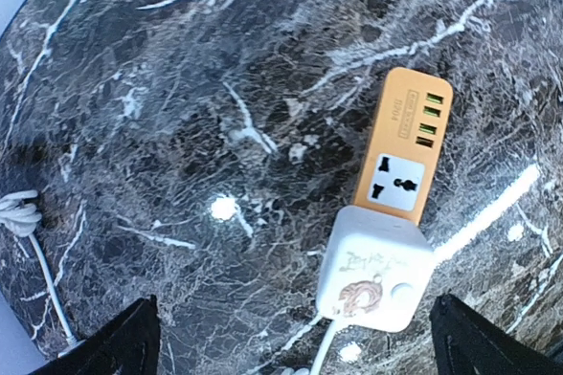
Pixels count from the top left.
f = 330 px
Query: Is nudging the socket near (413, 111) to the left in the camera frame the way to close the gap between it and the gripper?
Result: yes
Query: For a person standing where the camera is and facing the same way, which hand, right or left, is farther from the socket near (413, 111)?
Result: left
